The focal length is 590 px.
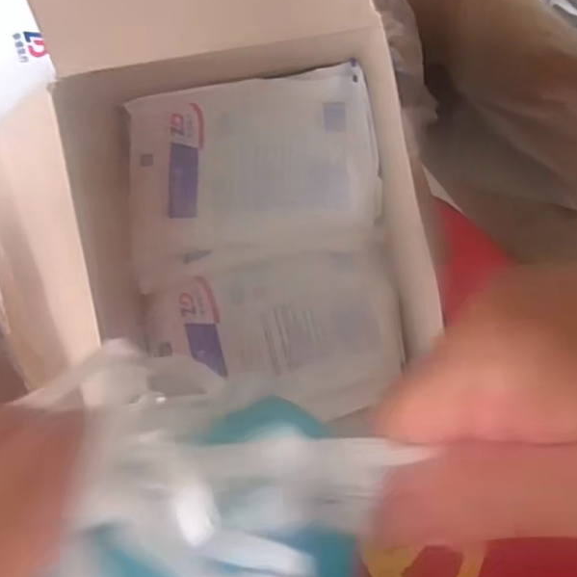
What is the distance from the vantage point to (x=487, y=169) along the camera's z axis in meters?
0.71

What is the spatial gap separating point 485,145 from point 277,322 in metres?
0.38

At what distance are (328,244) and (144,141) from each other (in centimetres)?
17.0

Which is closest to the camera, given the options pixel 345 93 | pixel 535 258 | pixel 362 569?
pixel 362 569

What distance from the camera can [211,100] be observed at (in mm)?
468

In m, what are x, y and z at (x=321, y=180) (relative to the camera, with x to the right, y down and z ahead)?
(0.027, -0.087, 0.464)

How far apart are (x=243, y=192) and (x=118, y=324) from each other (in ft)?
0.45

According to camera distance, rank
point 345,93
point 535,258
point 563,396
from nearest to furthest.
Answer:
point 563,396
point 345,93
point 535,258

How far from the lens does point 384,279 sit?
0.47 metres

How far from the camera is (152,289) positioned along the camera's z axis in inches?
18.37

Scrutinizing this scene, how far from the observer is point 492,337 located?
0.14m

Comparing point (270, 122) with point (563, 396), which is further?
point (270, 122)

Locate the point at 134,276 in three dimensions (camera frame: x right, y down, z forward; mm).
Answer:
(-116, -12, 467)

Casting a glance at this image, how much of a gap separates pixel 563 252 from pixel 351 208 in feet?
1.43

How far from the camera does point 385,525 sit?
5.90 inches

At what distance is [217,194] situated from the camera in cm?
47.1

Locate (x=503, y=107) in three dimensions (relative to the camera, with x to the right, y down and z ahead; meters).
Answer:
(0.236, -0.199, 0.612)

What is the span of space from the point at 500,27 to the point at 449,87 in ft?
0.44

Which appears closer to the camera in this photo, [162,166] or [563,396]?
[563,396]

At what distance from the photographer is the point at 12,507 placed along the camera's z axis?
155 millimetres

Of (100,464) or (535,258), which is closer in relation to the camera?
(100,464)

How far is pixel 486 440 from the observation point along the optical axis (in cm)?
14.2

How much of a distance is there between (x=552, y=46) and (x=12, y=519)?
53.7cm
